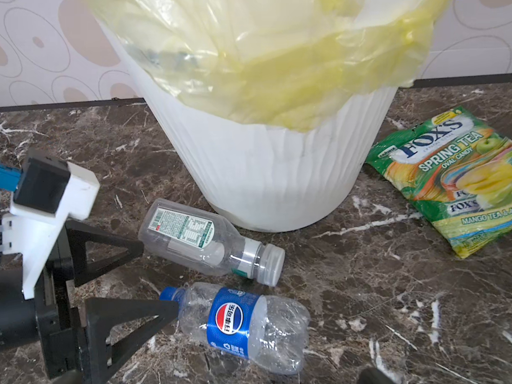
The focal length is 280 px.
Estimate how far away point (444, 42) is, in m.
0.379
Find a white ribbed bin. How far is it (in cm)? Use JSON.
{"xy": [277, 172], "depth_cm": 22.9}
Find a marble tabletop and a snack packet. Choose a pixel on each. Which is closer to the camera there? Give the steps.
Marble tabletop: at (472, 345), depth ≈ 25.7 cm
Snack packet: at (468, 180), depth ≈ 29.1 cm
Depths: 25.7 < 29.1
Closer: marble tabletop
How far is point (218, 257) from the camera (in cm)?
29.7
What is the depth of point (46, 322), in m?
0.185
